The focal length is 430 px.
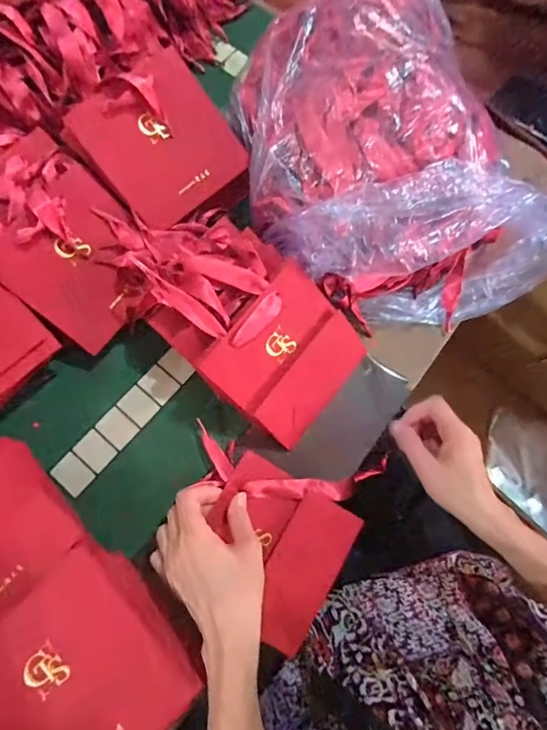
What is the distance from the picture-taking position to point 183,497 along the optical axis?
1.251ft

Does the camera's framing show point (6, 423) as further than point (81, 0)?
No

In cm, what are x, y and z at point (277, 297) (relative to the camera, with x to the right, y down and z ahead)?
(0.4, -6.4, 40.9)

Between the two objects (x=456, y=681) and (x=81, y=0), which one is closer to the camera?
(x=456, y=681)

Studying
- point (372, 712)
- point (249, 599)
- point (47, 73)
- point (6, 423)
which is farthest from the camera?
point (47, 73)

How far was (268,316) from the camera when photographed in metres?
0.40

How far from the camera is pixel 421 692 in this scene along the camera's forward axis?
387 millimetres

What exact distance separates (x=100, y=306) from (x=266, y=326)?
0.18 meters

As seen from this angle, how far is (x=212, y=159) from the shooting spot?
46.8 cm

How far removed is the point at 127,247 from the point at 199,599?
34.4 centimetres

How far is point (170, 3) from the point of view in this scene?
54.1cm

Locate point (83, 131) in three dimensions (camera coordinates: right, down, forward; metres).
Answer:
(-0.191, -0.234, 0.429)

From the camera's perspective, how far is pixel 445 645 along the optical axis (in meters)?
0.43

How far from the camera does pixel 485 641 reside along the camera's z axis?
42.1 cm

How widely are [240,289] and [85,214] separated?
0.599 feet

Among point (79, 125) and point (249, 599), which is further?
point (79, 125)

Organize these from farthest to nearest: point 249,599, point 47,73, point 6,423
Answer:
1. point 47,73
2. point 6,423
3. point 249,599

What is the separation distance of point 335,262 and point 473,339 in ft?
2.14

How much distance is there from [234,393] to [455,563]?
326mm

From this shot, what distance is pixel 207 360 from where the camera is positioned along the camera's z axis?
40.5 cm

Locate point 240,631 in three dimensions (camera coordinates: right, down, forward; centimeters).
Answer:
(-2.5, 20.3, 32.6)

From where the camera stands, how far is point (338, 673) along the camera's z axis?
430mm

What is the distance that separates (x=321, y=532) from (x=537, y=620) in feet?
0.87
